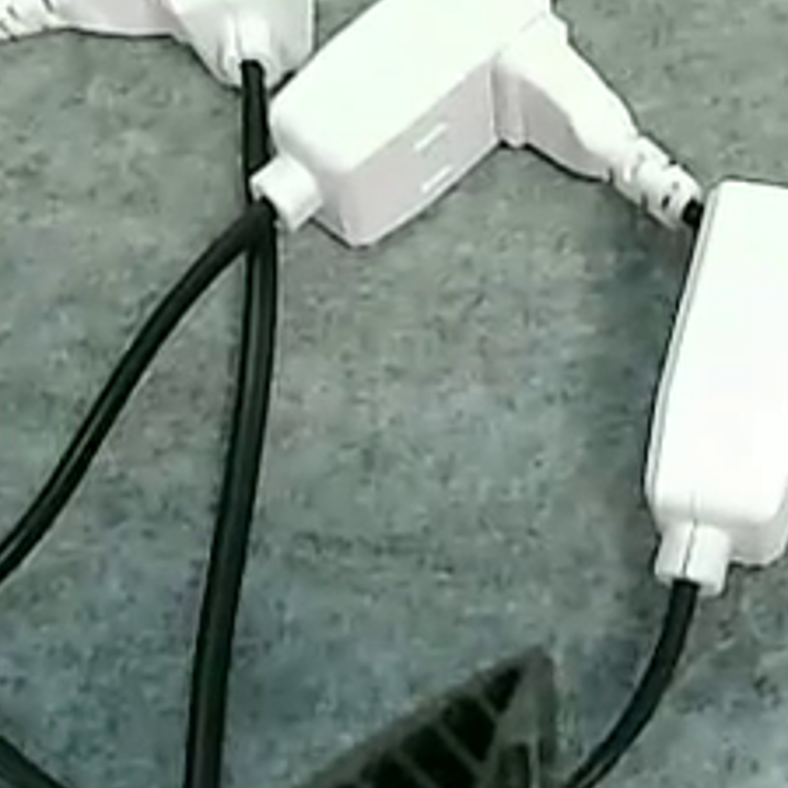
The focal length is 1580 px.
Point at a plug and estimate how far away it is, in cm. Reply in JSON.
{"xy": [754, 330], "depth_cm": 20.9}
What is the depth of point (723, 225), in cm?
21.5
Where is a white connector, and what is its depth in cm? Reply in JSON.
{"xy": [460, 68], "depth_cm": 24.7}
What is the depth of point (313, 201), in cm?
24.9
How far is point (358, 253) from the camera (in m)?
0.26
